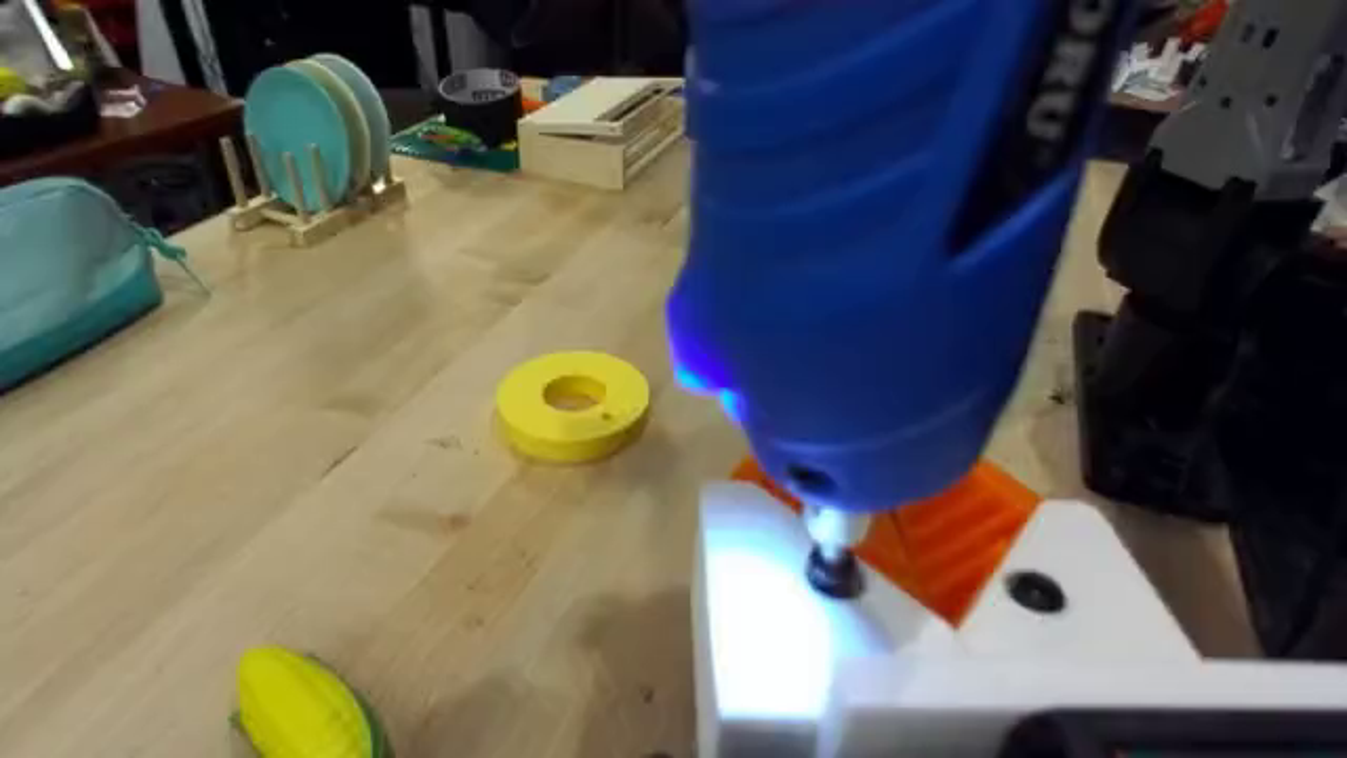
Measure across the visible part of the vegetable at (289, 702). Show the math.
True size: about 5.0 cm
Opposite edges: (238, 702), (367, 702)
Apparent size = 367 - 238 = 129 px
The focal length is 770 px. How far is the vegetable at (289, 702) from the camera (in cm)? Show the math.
Distance from the camera = focal length * true size / apparent size = 770 * 5.0 / 129 = 29.8 cm
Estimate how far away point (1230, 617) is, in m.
0.350
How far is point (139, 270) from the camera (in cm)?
53.8
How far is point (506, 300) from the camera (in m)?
0.571
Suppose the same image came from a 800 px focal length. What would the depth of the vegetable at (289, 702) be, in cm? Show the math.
Distance from the camera = focal length * true size / apparent size = 800 * 5.0 / 129 = 31.0 cm
